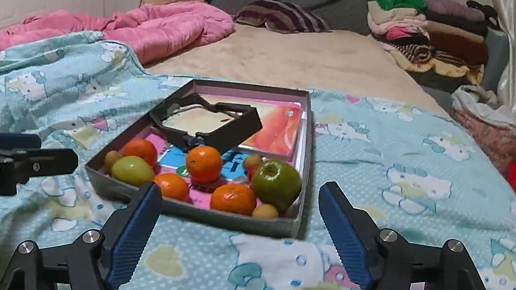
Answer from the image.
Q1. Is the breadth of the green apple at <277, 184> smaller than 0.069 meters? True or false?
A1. True

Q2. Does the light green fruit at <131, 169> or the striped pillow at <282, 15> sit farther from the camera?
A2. The striped pillow

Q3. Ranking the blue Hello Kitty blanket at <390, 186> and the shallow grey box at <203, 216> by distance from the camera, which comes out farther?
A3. The blue Hello Kitty blanket

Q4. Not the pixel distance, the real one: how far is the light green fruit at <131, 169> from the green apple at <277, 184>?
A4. 0.139 meters

